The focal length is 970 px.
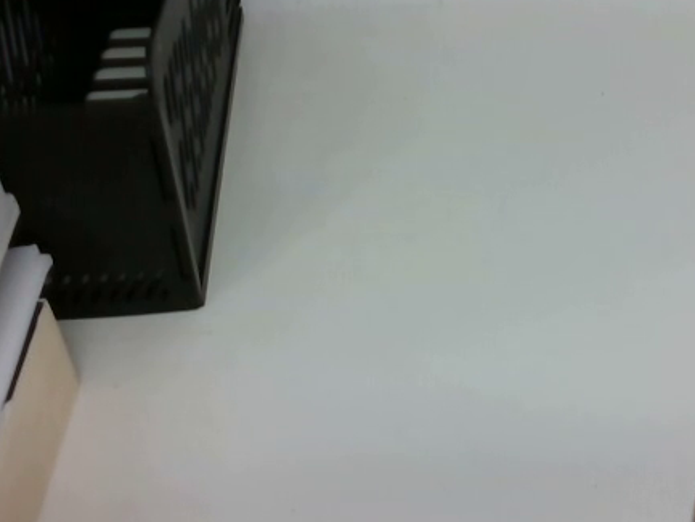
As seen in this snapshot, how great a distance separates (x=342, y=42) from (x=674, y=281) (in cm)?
25.1

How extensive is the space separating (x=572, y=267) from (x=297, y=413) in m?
0.13

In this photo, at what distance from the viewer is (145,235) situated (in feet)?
1.21

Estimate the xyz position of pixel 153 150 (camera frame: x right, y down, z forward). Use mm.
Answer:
(-68, -39, 345)

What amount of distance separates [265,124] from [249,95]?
0.03 meters

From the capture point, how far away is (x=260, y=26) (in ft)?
1.90

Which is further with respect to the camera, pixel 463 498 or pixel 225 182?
pixel 225 182

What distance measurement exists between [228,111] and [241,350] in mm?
172

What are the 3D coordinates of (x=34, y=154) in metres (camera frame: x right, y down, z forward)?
(-0.107, -0.036, 0.340)

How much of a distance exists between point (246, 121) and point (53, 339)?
188 mm

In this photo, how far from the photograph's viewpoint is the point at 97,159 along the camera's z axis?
34.2 cm

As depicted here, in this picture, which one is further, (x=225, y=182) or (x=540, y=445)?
(x=225, y=182)

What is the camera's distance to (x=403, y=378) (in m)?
0.37

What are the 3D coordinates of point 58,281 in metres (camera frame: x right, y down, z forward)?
(-0.112, 0.008, 0.382)

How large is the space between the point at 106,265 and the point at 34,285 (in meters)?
0.04

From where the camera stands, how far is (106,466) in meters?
0.35

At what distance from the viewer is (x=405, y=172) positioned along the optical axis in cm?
46.4

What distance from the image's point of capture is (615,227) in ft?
1.39

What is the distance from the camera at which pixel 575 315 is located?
38.5cm

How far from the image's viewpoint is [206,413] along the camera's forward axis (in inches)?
14.26
